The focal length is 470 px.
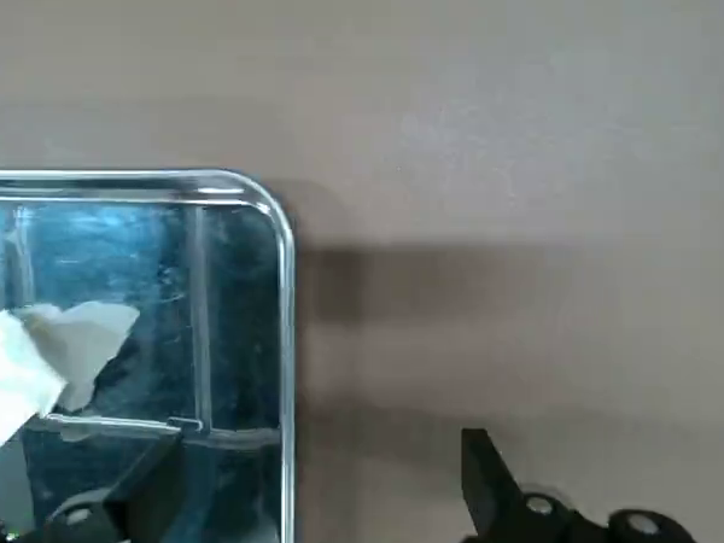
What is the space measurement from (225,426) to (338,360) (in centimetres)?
5.5

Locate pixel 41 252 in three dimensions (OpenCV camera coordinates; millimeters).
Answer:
(-132, -8, 188)

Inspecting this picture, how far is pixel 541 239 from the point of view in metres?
0.16

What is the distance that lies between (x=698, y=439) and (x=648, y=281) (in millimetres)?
57

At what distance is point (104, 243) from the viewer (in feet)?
0.60

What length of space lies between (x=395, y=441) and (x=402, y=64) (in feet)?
0.45

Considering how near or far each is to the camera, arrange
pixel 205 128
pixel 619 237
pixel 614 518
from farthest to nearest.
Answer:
pixel 205 128
pixel 619 237
pixel 614 518

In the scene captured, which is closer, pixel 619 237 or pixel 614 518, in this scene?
pixel 614 518

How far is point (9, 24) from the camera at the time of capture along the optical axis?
185mm

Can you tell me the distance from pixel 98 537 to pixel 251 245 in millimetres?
108

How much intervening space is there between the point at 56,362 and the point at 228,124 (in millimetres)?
122

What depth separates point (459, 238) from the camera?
165 millimetres

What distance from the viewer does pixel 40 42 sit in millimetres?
184

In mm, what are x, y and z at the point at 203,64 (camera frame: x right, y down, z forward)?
(-60, -78, 173)

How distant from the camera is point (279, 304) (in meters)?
0.18

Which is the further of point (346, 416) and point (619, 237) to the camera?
point (346, 416)

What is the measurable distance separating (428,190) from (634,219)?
6.8 centimetres

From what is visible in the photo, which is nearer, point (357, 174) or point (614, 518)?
point (614, 518)

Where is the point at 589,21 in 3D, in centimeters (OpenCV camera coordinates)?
(7.3, -8.0, 14.9)

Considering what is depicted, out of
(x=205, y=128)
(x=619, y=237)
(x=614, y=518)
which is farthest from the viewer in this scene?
(x=205, y=128)

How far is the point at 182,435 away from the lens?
0.19 metres

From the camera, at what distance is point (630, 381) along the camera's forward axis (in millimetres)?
161

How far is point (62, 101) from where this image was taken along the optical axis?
18.6 centimetres
